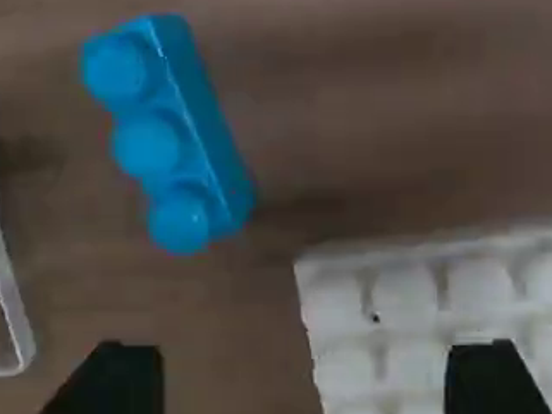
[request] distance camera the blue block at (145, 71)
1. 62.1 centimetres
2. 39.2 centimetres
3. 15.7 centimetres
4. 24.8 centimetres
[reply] 4.
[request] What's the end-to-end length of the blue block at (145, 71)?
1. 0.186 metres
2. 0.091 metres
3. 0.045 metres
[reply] 2.
